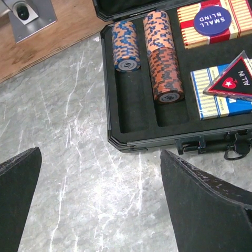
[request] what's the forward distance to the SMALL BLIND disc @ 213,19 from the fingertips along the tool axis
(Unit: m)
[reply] 0.22
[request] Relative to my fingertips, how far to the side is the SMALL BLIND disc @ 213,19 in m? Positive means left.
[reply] -0.14
